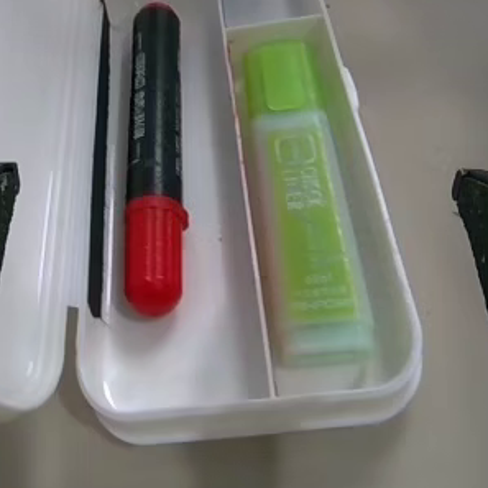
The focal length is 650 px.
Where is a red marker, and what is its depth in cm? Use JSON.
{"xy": [156, 219], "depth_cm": 19.2}
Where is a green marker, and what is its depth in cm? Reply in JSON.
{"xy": [306, 239], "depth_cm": 17.8}
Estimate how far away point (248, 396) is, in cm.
17.1
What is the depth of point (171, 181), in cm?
20.1
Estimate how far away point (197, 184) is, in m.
0.214
